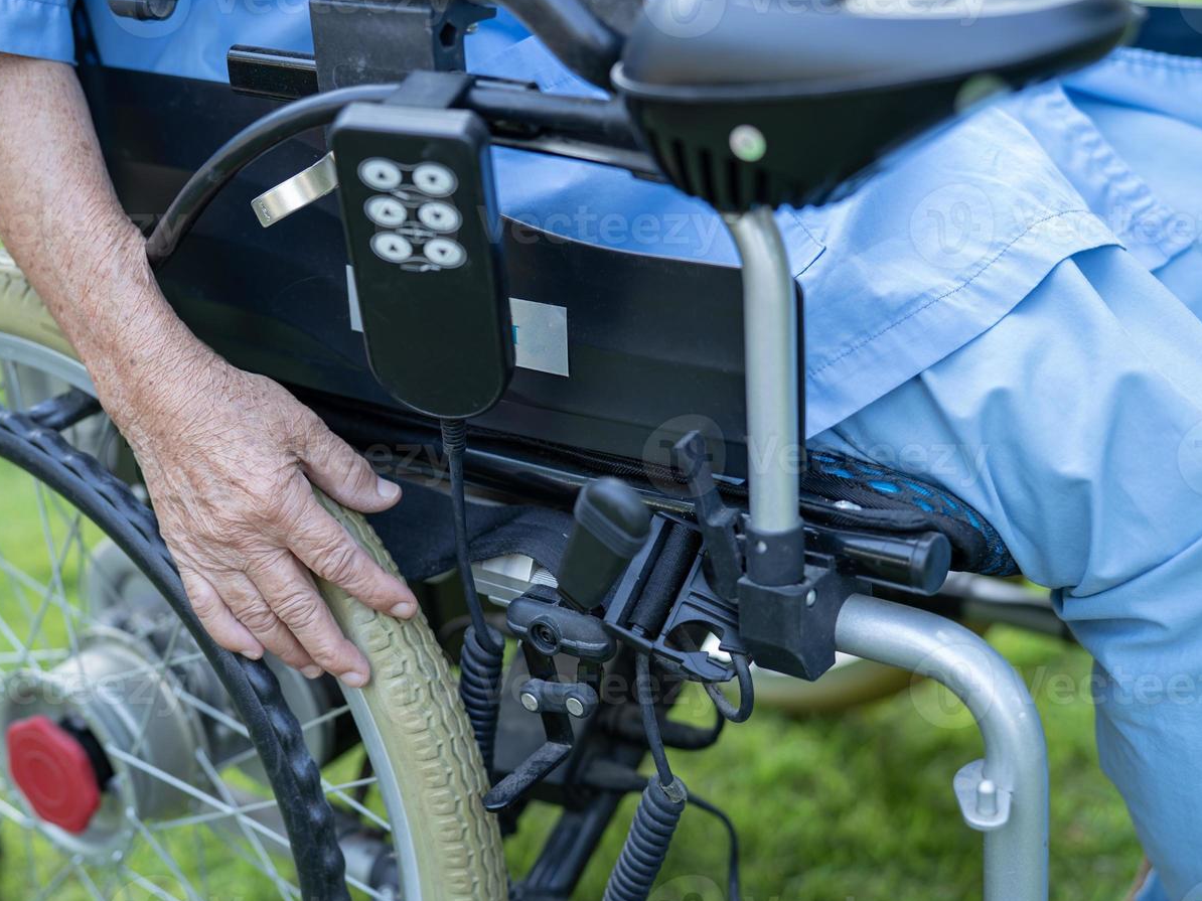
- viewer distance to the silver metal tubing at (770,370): 91 cm
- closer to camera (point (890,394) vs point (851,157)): point (851,157)
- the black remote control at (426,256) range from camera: 95 cm
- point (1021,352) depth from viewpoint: 100 cm
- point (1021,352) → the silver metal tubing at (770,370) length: 15 cm
